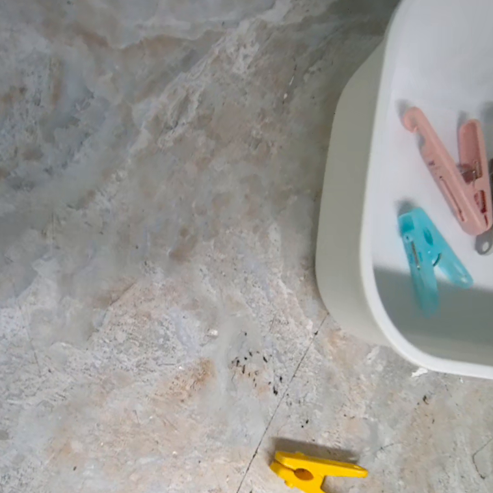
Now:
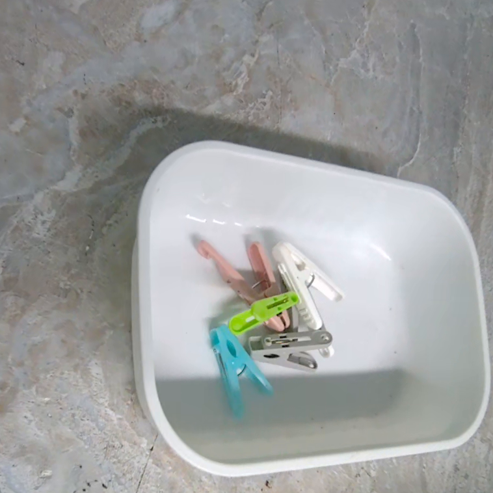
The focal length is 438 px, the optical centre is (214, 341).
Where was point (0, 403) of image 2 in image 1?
[180, 250]
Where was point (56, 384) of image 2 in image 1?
[233, 242]
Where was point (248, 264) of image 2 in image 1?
[457, 147]
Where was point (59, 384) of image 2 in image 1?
[237, 242]
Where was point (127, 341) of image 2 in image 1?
[310, 210]
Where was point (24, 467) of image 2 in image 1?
[193, 321]
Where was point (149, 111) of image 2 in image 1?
out of view
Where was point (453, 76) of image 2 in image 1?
out of view
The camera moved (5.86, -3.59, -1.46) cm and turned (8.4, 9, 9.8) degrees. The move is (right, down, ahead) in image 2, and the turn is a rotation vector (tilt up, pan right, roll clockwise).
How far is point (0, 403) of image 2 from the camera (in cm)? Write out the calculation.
In image 1: (180, 250)
Lens distortion: small, but non-square pixels can throw off triangulation
Depth by eye ≈ 23.7 cm
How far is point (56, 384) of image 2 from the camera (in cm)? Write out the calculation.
In image 1: (233, 242)
Lens distortion: small, but non-square pixels can throw off triangulation
Depth by eye ≈ 25.0 cm
